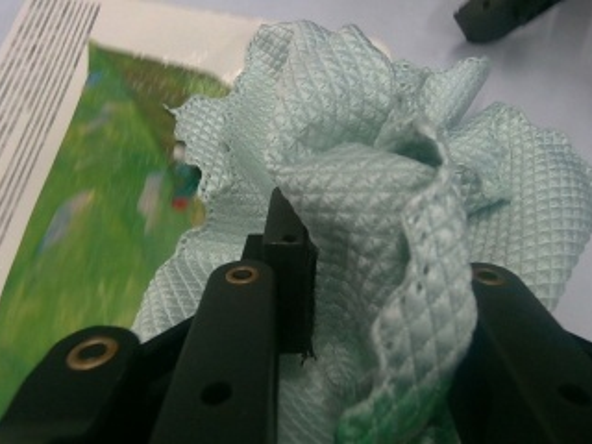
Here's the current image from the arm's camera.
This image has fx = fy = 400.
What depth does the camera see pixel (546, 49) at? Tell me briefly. 0.165 metres from the camera.
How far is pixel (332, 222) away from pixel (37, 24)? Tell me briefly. I get 0.146 metres.
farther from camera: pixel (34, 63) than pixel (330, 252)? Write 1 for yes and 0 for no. 1
